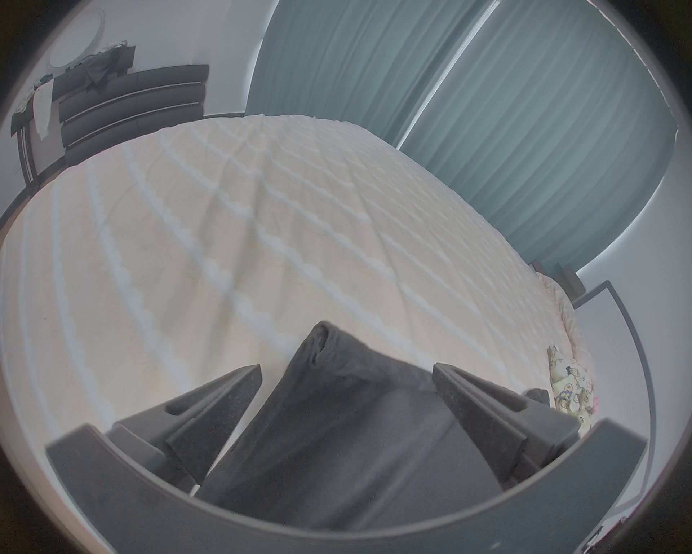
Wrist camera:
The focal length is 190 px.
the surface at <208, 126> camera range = 30.2 centimeters
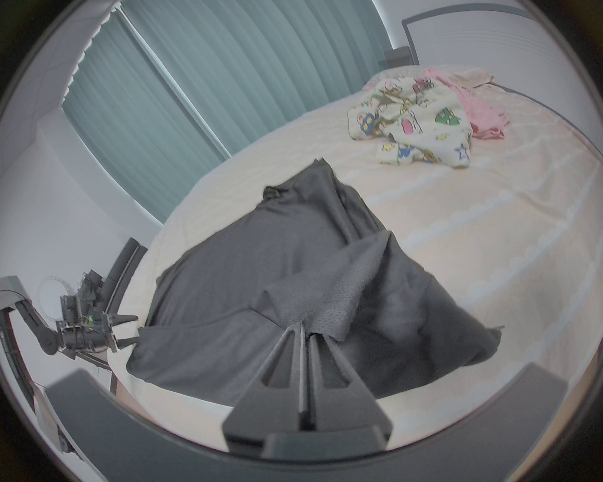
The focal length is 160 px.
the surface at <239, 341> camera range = 16.3 centimeters
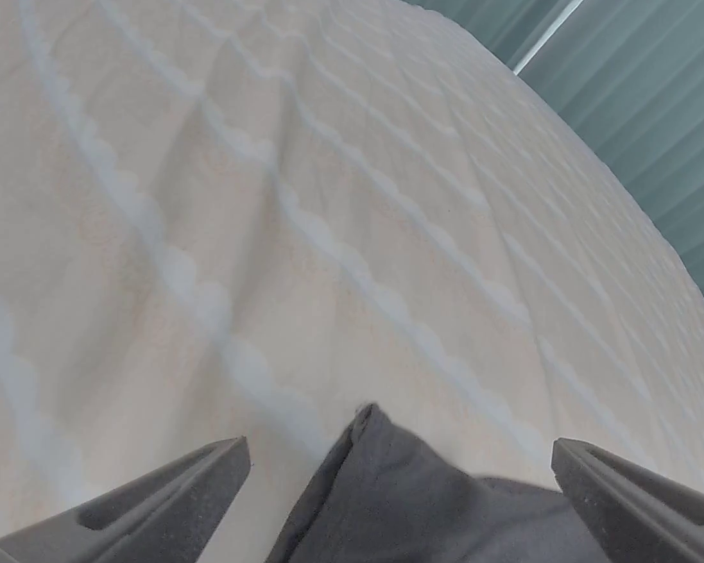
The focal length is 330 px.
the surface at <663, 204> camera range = 99.5 centimeters
